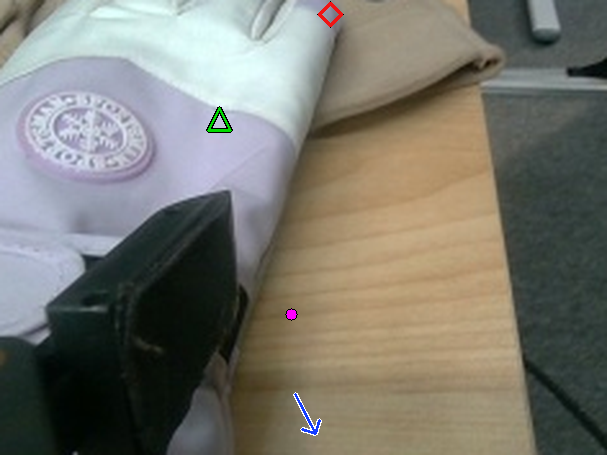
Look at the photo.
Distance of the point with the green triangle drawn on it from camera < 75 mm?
No.
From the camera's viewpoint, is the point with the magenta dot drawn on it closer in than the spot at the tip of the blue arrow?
No.
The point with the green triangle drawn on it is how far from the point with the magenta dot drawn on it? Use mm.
60
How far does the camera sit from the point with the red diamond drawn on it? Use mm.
205
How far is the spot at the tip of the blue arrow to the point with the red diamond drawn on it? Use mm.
147
